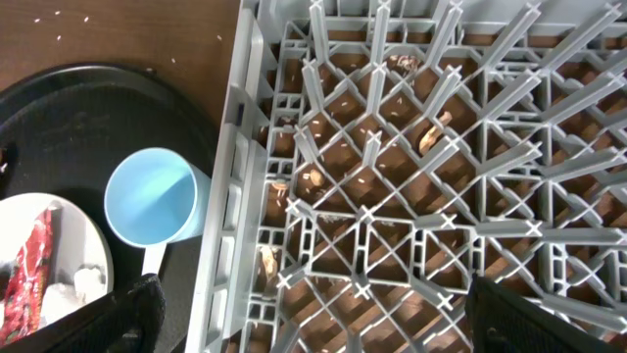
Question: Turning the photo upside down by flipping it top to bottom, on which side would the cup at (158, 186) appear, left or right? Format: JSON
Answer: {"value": "left"}

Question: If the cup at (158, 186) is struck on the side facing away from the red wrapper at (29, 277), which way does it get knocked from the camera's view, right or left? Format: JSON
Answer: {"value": "left"}

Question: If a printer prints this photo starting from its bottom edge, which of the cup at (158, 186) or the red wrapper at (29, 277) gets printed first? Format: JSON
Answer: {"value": "the red wrapper"}

